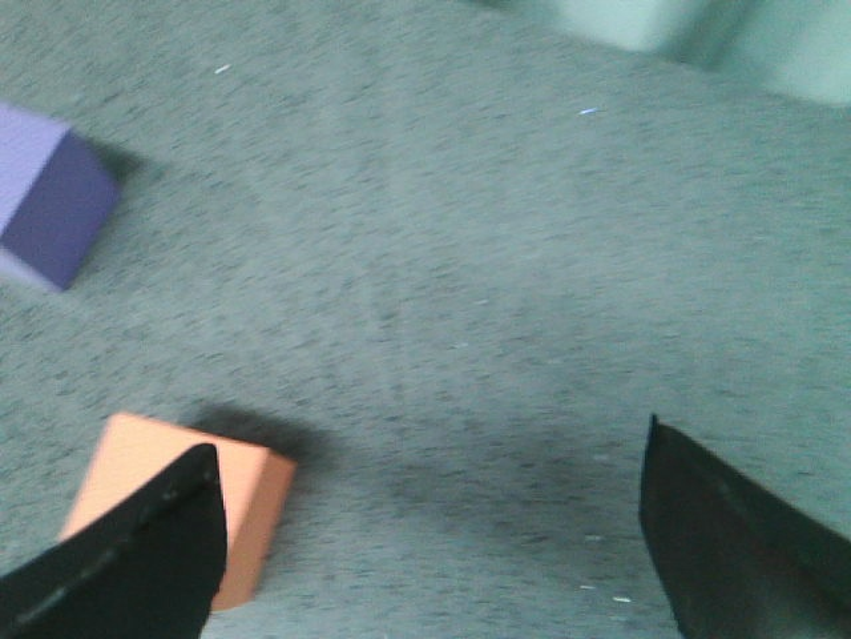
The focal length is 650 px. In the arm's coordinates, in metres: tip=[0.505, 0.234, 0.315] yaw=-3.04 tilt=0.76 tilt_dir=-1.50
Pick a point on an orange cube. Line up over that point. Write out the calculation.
Orange cube: at (137, 445)
Spot straight below the gripper: (425, 545)
Error right in the image: about -0.108 m
Error up in the image: about 0.034 m
Image right, in the arm's axes = (cos(yaw), sin(yaw)) = (cos(-3.04), sin(-3.04)) = (-0.995, -0.101)
Image up, in the arm's axes = (-sin(yaw), cos(yaw)) = (0.101, -0.995)
Move = error right * image right + error up * image up = -0.108 * (-0.995, -0.101) + 0.034 * (0.101, -0.995) = (0.111, -0.023) m
Goal = tip + move = (0.505, 0.234) + (0.111, -0.023) = (0.616, 0.211) m
Length of the move = sqrt(0.111^2 + (-0.023)^2) = 0.113 m
Lined up already (within 0.02 m)? 0.113 >= 0.02, so no
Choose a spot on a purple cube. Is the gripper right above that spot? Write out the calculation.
Purple cube: at (57, 192)
Spot straight below the gripper: (425, 545)
Error right in the image: about -0.164 m
Error up in the image: about 0.149 m
Image right, in the arm's axes = (cos(yaw), sin(yaw)) = (cos(-3.04), sin(-3.04)) = (-0.995, -0.101)
Image up, in the arm's axes = (-sin(yaw), cos(yaw)) = (0.101, -0.995)
Move = error right * image right + error up * image up = -0.164 * (-0.995, -0.101) + 0.149 * (0.101, -0.995) = (0.178, -0.132) m
Goal = tip + move = (0.505, 0.234) + (0.178, -0.132) = (0.683, 0.102) m
Length of the move = sqrt(0.178^2 + (-0.132)^2) = 0.222 m
Lined up (within 0.02 m)? 0.222 >= 0.02, so no
